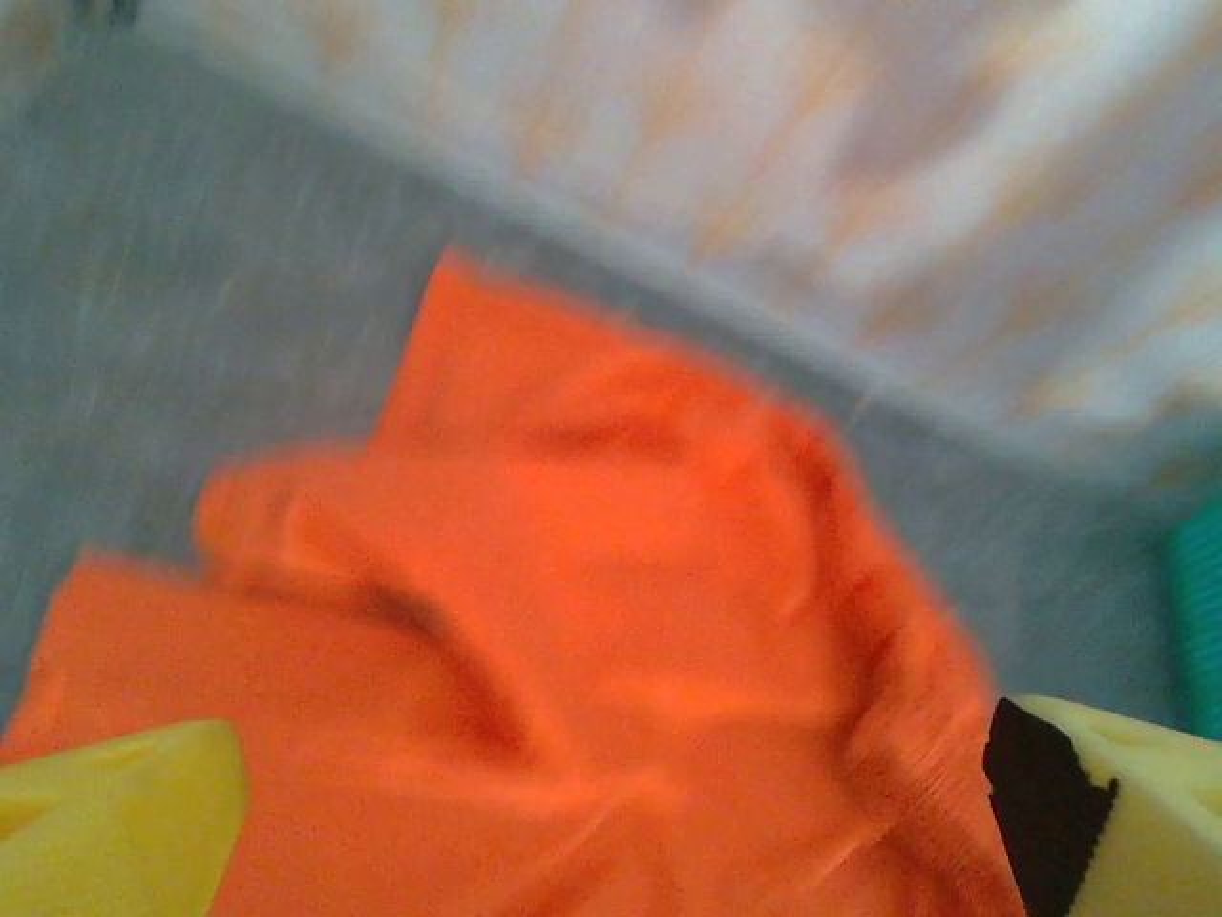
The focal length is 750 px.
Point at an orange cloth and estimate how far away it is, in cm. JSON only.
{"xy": [583, 644], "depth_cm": 37.6}
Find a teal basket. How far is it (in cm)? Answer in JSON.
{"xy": [1198, 539], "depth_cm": 56.3}
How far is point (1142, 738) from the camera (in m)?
0.08
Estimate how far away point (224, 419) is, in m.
0.38
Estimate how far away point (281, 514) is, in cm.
35.5
